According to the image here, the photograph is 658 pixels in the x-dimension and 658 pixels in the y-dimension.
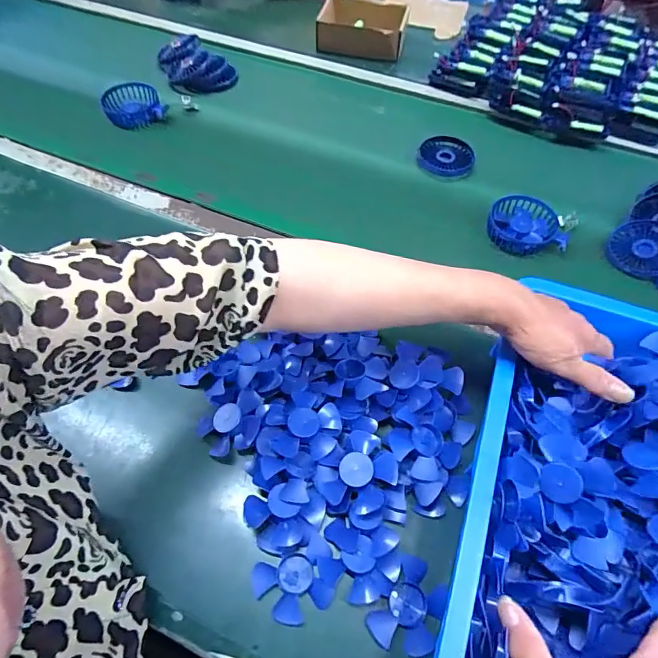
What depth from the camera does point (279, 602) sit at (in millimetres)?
384

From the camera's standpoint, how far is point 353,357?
0.475 meters

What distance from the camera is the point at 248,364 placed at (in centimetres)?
47.5

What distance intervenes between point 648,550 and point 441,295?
27.1 centimetres

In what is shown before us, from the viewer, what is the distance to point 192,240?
324mm

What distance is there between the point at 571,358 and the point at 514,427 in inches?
3.16

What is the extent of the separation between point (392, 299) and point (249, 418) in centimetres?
19.2

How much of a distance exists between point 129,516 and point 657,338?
0.545 meters

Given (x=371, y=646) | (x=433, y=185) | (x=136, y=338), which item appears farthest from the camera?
(x=433, y=185)

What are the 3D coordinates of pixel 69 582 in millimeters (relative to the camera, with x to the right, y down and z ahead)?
(-167, 163, 286)

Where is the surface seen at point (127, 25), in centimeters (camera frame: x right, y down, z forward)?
(-39.9, -60.1, 87.9)

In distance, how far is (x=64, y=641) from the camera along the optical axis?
26.4cm

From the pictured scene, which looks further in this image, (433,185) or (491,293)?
(433,185)

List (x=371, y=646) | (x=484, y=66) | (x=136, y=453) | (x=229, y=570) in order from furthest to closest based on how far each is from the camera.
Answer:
(x=484, y=66), (x=136, y=453), (x=229, y=570), (x=371, y=646)

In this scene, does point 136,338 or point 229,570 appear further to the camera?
point 229,570

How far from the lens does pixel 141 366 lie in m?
0.320

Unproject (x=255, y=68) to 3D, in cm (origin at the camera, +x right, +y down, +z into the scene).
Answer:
(-13.7, -48.4, 82.5)

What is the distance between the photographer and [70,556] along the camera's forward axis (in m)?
0.283

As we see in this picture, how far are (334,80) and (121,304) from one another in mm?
708

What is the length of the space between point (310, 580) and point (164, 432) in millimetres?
209

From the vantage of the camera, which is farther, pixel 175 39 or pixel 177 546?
pixel 175 39

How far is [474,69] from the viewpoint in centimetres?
78.5

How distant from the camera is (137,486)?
0.436 meters
